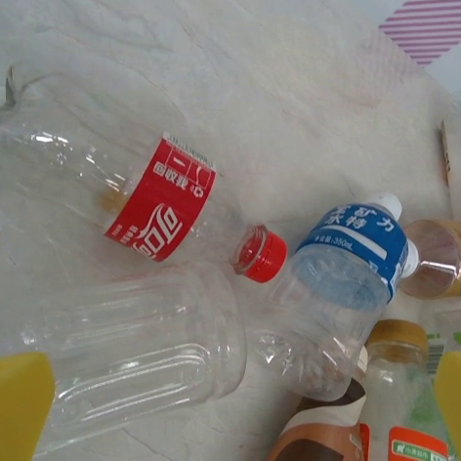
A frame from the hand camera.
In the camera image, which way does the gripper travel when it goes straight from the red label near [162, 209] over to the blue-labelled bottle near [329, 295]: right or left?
right
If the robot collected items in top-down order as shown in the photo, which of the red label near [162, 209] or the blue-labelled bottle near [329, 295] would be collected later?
the blue-labelled bottle
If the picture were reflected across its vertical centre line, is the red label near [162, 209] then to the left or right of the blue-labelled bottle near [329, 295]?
right
